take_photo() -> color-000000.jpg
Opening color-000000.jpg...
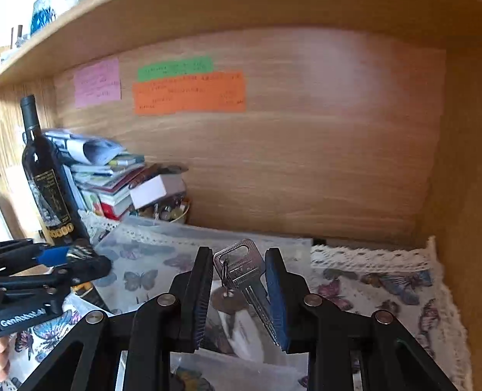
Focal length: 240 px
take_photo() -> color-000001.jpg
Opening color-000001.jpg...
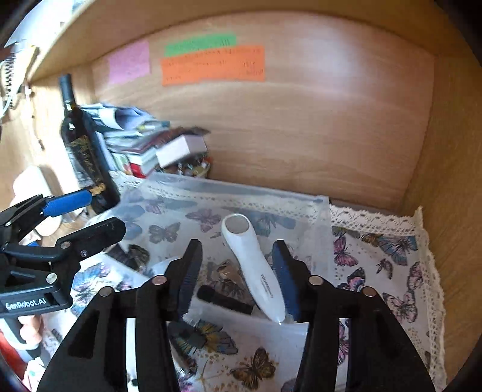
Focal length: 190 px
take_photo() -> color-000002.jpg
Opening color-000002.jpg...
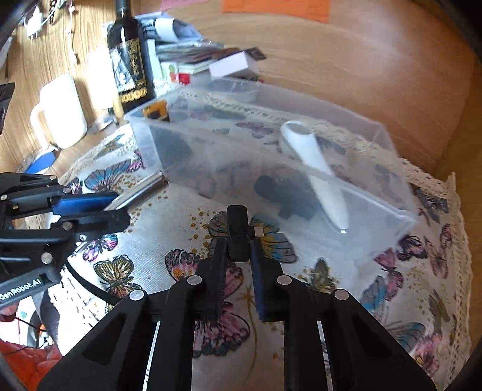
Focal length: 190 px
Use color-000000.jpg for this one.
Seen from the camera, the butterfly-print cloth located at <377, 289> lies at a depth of 265 mm.
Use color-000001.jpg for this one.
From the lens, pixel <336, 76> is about 212 mm away.
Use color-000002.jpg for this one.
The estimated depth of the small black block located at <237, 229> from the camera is 127 mm.
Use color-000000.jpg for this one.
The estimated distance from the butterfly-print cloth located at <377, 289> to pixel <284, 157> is 239 mm.
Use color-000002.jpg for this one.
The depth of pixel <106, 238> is 139 mm.
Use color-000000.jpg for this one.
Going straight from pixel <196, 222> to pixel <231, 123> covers 203 mm.
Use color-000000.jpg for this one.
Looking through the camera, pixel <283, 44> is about 280 mm away.
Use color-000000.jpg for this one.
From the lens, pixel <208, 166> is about 401 mm away.
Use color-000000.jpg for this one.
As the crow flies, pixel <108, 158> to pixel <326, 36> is 407 mm.
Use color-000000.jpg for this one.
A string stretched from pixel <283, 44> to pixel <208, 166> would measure 232 mm.
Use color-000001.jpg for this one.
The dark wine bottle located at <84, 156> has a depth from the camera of 238 mm.
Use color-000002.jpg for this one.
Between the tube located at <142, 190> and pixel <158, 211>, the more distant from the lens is pixel <158, 211>.
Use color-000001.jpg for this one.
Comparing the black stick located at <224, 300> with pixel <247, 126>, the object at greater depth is pixel <247, 126>.
